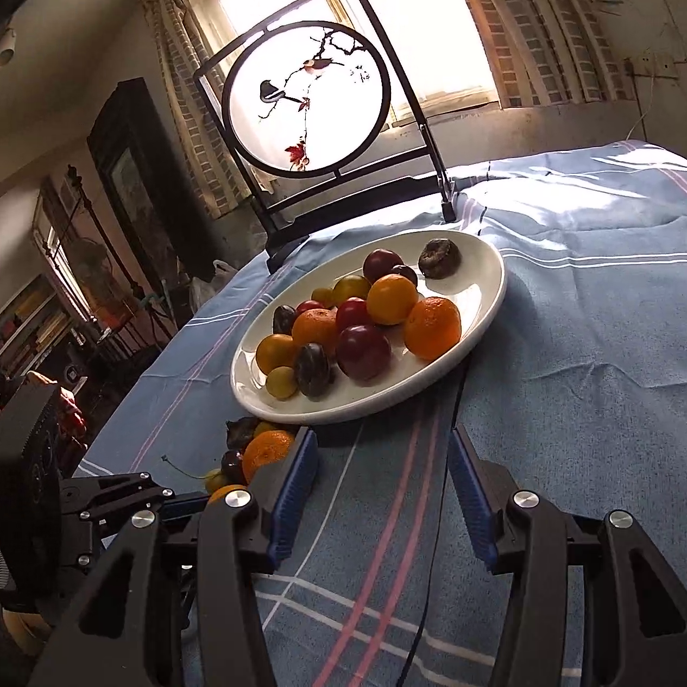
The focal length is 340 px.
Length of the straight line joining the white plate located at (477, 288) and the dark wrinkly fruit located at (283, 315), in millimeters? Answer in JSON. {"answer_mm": 177}
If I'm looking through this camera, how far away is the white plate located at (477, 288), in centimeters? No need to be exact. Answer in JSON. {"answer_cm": 27}
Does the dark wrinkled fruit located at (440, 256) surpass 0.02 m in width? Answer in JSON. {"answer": true}
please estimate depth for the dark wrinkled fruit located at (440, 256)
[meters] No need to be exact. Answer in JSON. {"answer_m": 0.30}
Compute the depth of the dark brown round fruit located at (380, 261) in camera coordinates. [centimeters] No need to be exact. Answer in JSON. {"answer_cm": 32}
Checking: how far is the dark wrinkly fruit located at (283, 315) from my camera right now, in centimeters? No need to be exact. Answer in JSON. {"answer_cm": 31}
